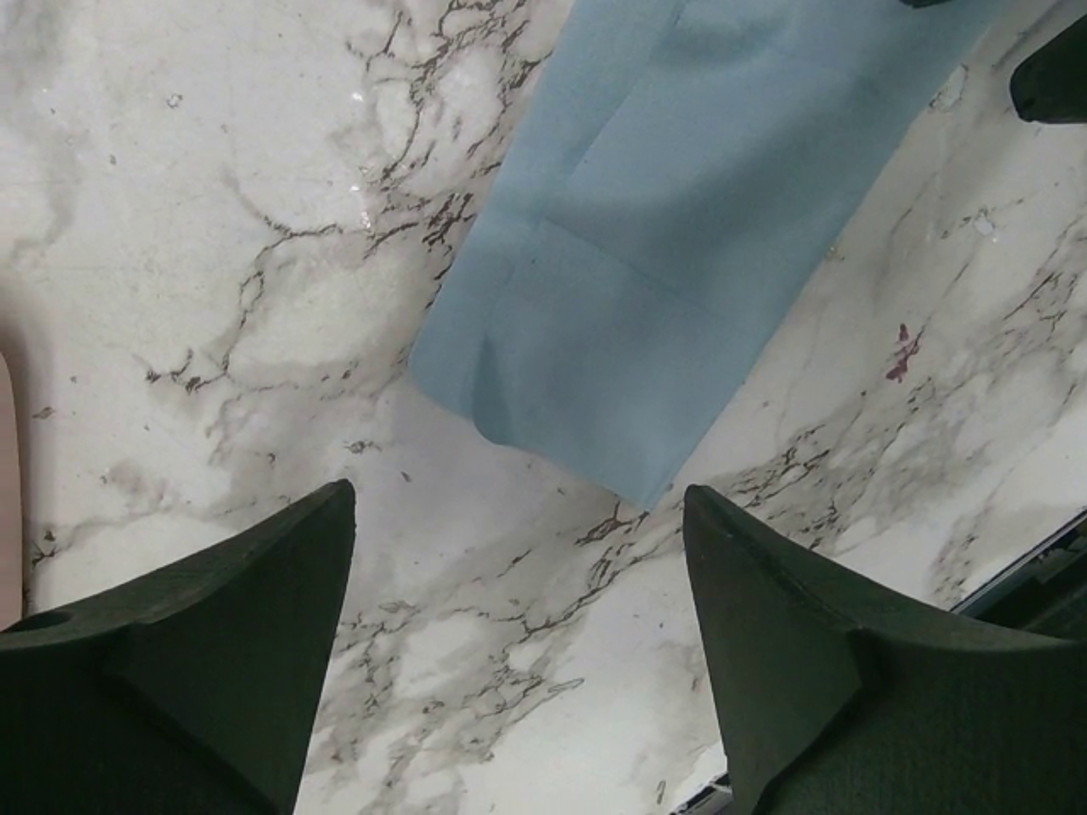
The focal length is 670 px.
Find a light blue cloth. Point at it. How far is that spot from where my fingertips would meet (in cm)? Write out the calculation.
Where the fingertips would meet: pixel (519, 500), depth ~ 14.9 cm
Light blue cloth: pixel (704, 140), depth ~ 14.0 cm
Ahead = object depth - fingertip depth = 14.0 - 14.9 = -0.9 cm
Right of the fingertips ~ 3.9 cm
Down from the fingertips ~ -7.7 cm
Distance = sqrt(ahead**2 + right**2 + down**2) = sqrt((-0.9)**2 + 3.9**2 + (-7.7)**2) = 8.7 cm
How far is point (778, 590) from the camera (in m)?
0.09
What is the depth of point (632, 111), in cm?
13.7
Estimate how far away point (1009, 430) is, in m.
0.17
